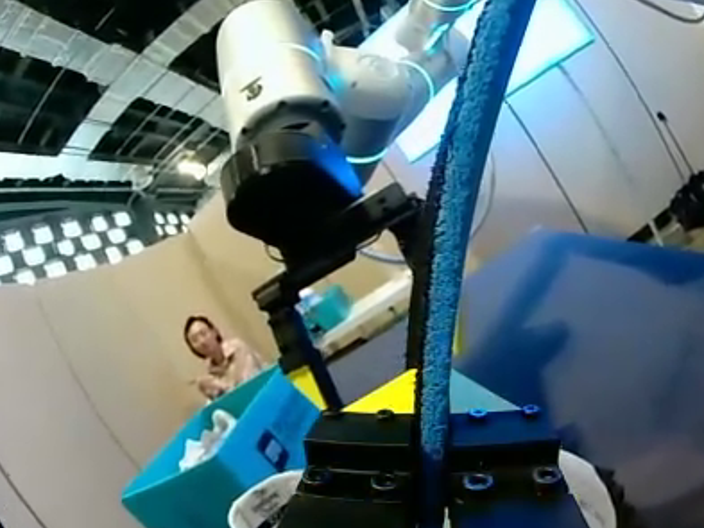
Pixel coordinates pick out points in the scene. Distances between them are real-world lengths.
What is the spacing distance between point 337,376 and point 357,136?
68.0cm

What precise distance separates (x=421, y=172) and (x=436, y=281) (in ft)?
7.18

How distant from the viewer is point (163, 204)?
22.211 feet

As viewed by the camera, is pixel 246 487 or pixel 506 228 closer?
pixel 246 487

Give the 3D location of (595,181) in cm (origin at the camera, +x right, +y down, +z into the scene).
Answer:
(141.0, -47.0, 184.7)

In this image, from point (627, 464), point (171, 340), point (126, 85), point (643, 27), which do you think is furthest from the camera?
point (126, 85)

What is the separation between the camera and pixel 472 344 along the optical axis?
1.989 ft

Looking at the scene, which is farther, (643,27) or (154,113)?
(154,113)

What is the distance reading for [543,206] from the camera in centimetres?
197.7

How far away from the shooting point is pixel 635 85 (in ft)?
5.29

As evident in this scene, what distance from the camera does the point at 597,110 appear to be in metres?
1.74

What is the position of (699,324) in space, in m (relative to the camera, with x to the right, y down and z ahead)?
(0.326, 0.071, 0.248)

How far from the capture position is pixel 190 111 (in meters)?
5.50

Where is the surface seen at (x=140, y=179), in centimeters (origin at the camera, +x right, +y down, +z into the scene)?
(-402.4, -140.9, 617.6)

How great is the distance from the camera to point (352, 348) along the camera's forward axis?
6.512 ft

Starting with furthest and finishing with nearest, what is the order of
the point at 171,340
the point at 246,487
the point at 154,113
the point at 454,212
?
the point at 154,113
the point at 171,340
the point at 246,487
the point at 454,212

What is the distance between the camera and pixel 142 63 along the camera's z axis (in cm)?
409.2

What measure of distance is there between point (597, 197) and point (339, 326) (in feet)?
5.42

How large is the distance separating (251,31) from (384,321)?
1.90 meters

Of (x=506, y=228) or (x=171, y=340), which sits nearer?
(x=506, y=228)

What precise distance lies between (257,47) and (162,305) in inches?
100.23

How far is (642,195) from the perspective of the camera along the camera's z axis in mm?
1777

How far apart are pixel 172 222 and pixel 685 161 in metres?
7.51
